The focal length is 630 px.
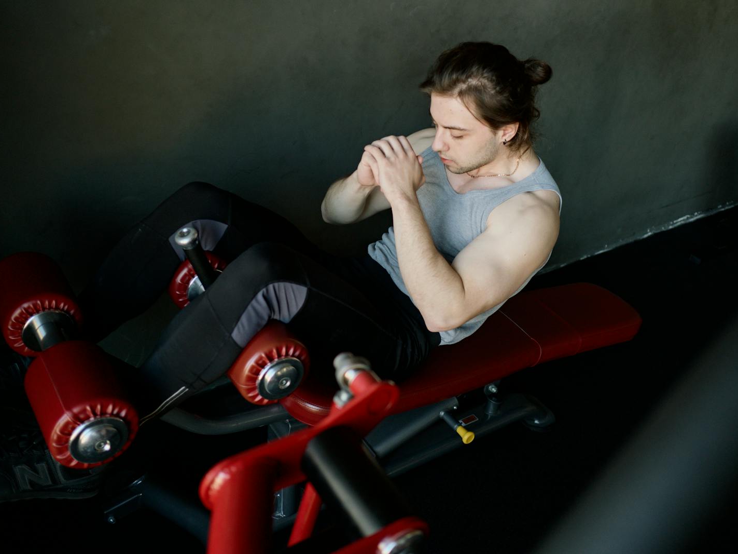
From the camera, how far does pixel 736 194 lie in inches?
125

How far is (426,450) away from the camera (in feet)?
5.41

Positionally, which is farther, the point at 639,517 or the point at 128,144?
the point at 128,144

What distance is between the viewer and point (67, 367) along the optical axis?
106 centimetres

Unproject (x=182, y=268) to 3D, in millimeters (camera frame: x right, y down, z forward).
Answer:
(-401, -18, 1377)

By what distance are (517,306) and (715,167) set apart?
1.85 metres

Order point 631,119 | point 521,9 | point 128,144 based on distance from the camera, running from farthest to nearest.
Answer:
point 631,119
point 521,9
point 128,144

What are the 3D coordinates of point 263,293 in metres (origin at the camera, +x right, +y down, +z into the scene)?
(-0.19, 0.03, 1.12)

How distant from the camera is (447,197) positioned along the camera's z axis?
5.03 ft

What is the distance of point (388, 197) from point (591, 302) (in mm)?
762

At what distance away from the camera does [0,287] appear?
4.11 feet

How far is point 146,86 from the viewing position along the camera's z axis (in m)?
1.46

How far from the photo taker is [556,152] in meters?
2.34

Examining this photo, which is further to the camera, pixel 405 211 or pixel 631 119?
pixel 631 119

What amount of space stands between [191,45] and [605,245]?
1.99m

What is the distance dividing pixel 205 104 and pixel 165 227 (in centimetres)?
37

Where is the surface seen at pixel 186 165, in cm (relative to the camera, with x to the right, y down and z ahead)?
(-45, -28, 160)

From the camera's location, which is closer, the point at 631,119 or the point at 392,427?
the point at 392,427

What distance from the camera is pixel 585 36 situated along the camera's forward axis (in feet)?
7.02

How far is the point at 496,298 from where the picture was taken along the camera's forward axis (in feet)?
4.23

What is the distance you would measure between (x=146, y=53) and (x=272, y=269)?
2.15ft

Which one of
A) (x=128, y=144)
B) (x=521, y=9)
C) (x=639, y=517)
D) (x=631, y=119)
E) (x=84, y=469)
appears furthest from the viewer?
(x=631, y=119)

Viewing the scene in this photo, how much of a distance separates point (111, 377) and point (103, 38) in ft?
2.49
